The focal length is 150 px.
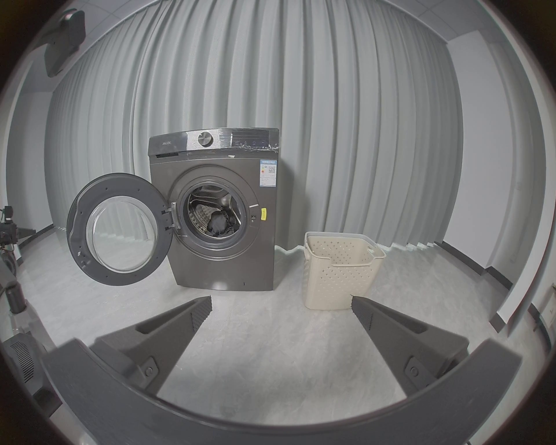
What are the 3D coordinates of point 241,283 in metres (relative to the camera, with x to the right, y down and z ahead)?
(-0.203, 0.342, 0.797)

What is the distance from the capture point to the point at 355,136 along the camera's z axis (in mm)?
977

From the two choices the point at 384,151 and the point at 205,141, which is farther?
the point at 384,151

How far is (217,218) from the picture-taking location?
31.97 inches

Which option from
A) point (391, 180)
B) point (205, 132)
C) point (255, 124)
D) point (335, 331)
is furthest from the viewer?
point (391, 180)

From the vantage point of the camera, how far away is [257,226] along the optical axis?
0.69 meters

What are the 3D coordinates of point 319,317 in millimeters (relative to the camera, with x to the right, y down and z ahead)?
(212, 488, 681)

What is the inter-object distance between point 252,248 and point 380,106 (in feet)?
4.74

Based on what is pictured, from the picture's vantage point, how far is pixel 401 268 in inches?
41.38

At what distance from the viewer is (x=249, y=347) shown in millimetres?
520

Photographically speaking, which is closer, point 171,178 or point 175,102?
point 171,178

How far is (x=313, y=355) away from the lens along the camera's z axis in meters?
0.49

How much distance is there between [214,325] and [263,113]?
129.9 centimetres

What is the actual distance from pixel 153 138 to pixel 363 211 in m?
1.49

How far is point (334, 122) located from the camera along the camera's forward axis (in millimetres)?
933

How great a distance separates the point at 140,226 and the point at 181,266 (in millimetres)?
906

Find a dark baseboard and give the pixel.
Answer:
(469, 263)

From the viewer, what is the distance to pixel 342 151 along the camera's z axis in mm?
1037
